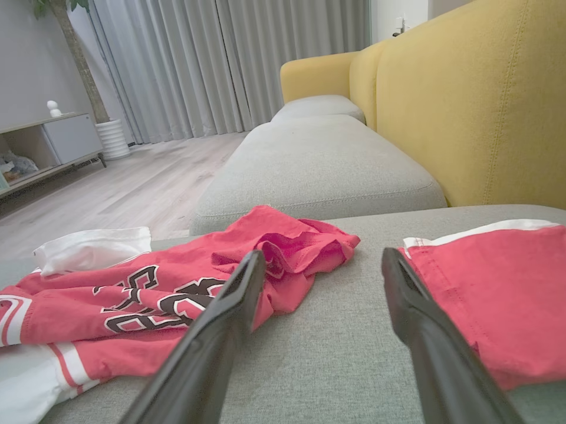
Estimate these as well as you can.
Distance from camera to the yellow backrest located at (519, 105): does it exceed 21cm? yes
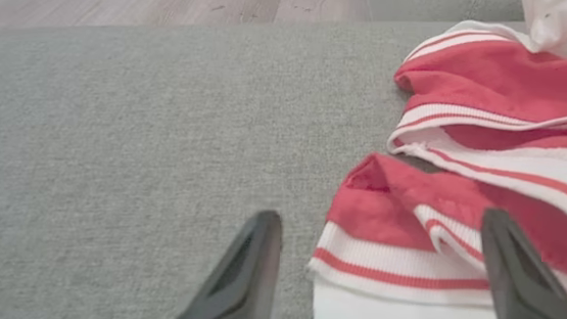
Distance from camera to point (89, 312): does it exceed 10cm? yes
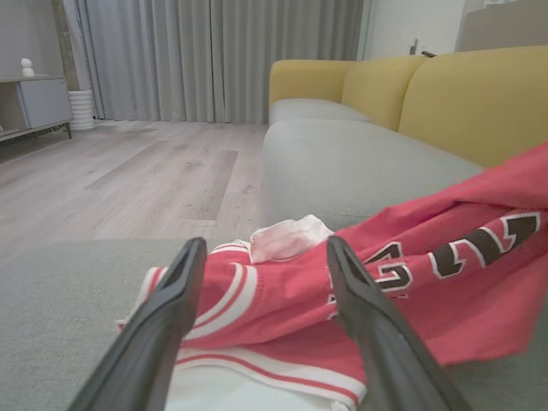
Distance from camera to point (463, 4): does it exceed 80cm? yes
